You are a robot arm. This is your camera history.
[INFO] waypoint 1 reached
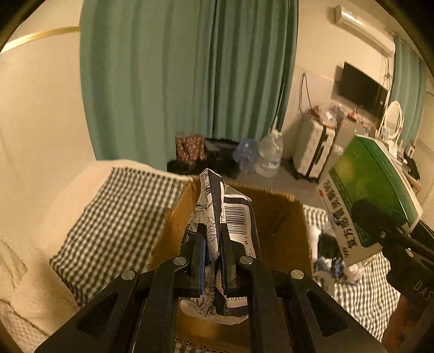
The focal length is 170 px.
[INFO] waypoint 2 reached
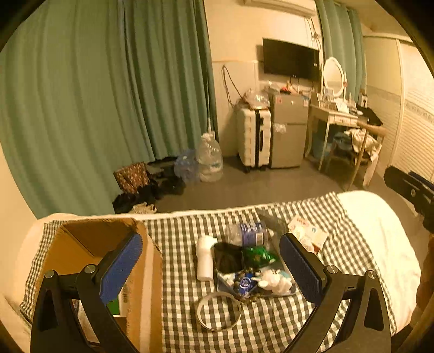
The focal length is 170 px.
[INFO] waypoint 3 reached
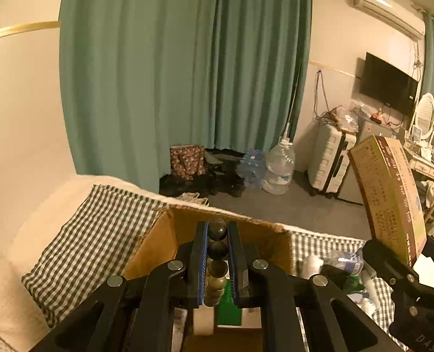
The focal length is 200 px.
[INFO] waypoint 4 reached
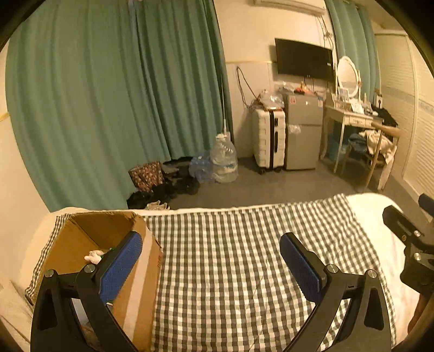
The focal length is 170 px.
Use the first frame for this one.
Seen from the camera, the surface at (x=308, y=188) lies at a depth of 5 ft.
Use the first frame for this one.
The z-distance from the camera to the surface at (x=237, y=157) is 5 ft.
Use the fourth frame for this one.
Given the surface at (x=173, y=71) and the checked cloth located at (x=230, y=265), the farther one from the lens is the surface at (x=173, y=71).
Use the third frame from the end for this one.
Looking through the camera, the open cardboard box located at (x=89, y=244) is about 1 ft away.
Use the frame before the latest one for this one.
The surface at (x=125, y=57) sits 2 ft from the camera.
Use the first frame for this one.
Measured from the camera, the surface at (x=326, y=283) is 1 ft away.
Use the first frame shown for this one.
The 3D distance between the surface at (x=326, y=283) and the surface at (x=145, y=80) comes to 4 ft.
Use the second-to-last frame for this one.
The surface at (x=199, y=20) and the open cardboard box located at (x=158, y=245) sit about 5 ft from each other.
